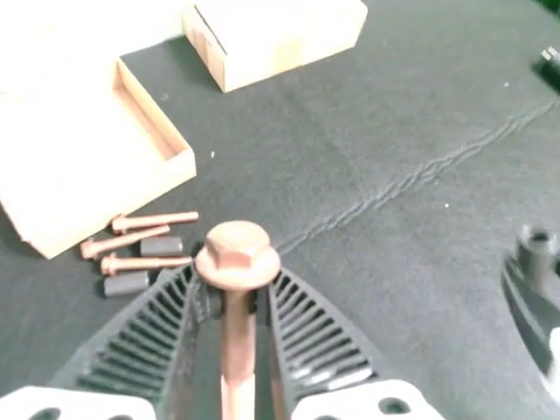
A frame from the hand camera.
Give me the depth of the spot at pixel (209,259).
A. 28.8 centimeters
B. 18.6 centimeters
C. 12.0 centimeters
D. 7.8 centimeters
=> C
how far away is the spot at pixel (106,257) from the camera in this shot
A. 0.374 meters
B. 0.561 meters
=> A
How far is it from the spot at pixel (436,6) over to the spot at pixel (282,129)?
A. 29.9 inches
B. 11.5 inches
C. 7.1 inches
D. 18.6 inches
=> B
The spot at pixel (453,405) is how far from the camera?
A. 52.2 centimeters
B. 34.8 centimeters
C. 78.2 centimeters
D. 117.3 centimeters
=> B
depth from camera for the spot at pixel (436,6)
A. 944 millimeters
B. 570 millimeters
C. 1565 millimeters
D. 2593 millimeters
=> B
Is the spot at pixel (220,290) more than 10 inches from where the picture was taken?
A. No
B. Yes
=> A
